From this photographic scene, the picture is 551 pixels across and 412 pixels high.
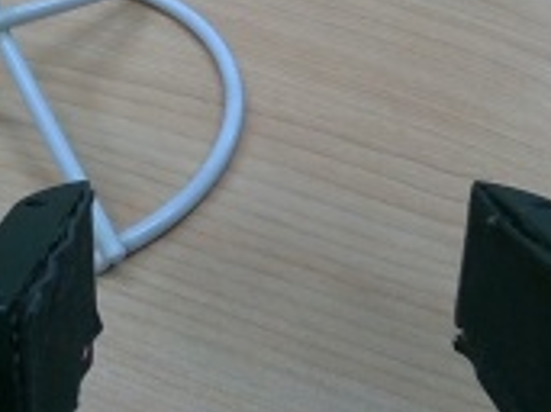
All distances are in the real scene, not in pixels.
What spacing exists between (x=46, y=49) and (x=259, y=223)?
9.7 centimetres

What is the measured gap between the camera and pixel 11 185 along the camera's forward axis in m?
0.188

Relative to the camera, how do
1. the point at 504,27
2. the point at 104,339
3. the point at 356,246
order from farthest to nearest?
the point at 504,27
the point at 356,246
the point at 104,339

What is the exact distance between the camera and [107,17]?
0.236 meters

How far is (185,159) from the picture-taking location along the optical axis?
0.198 metres

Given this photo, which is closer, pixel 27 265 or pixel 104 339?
pixel 27 265

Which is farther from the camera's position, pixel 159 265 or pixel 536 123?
pixel 536 123

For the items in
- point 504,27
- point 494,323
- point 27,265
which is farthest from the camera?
point 504,27

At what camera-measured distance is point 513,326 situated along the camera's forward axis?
9.1cm

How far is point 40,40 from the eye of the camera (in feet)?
0.741

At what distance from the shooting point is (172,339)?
16.3 cm

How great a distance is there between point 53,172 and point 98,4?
7.7cm

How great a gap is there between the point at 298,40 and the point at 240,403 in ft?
0.426

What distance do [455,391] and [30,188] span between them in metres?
0.120

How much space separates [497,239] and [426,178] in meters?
0.109

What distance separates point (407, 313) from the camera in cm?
17.4

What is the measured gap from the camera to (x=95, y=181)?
191mm

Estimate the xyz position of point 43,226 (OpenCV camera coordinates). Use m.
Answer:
(-0.029, 0.003, 0.084)

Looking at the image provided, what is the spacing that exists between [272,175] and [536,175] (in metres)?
0.076

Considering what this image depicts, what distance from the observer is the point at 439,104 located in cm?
22.3

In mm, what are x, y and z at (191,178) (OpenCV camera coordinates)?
(-23, -8, 189)

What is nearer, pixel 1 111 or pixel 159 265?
pixel 159 265

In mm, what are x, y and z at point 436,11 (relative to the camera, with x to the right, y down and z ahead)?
(57, -70, 254)
